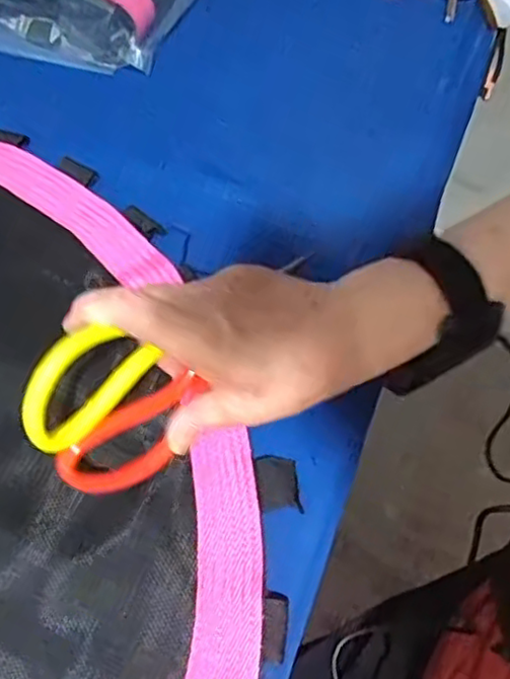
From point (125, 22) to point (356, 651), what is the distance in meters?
0.547

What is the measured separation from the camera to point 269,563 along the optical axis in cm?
39.0

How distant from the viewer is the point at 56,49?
2.056 feet

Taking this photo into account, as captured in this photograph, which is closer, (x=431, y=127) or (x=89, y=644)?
(x=89, y=644)

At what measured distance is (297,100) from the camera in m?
0.626

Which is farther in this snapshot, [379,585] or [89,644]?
[379,585]

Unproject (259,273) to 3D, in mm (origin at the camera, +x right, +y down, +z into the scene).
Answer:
(1, -37, 385)

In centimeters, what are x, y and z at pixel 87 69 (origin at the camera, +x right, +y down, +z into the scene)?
(-15.9, -25.4, 62.4)

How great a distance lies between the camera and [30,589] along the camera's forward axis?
1.252 ft

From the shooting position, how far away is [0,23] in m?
0.632

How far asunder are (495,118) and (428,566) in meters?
0.964

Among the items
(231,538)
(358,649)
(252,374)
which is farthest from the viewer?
(358,649)

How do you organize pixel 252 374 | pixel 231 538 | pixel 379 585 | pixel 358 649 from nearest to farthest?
pixel 252 374 < pixel 231 538 < pixel 358 649 < pixel 379 585

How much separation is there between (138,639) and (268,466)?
0.411ft

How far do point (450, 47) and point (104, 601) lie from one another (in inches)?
22.21

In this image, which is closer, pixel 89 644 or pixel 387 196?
pixel 89 644

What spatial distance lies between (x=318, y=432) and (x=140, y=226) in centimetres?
21.1

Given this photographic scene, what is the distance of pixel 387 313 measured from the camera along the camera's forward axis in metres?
0.350

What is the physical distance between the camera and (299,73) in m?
0.636

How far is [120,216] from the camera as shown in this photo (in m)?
0.515

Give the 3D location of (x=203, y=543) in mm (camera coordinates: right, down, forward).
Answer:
(-31, 121, 394)

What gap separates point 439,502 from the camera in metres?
1.107
